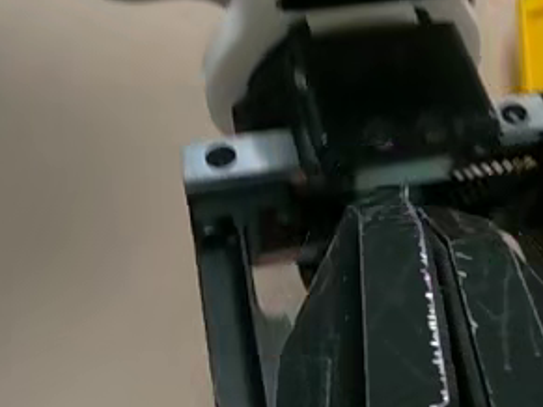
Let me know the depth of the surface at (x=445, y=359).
6.2 centimeters.
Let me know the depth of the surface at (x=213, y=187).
13.4 centimeters.
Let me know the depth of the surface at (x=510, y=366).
6.1 centimeters.
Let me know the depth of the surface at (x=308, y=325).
7.0 centimeters.
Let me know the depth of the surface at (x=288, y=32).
14.8 centimeters.
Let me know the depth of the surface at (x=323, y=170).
13.0 centimeters.
